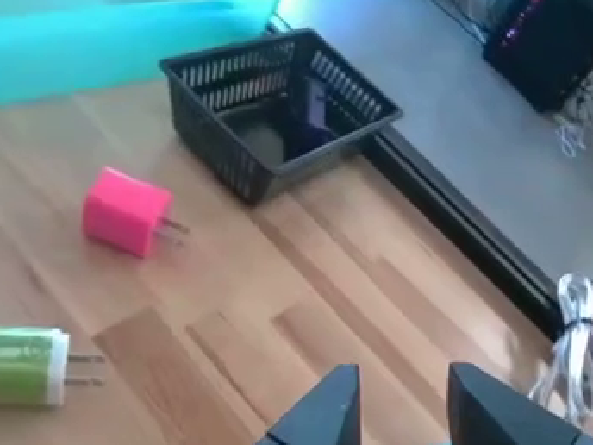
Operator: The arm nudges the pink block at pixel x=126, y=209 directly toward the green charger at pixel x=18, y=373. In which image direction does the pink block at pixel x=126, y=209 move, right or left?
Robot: left
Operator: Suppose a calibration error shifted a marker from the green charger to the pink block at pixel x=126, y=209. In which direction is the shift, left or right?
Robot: right
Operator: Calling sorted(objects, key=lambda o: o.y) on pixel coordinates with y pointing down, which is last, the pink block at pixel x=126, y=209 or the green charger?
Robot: the green charger
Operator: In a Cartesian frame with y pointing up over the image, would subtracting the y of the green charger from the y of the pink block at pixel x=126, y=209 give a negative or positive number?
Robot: positive
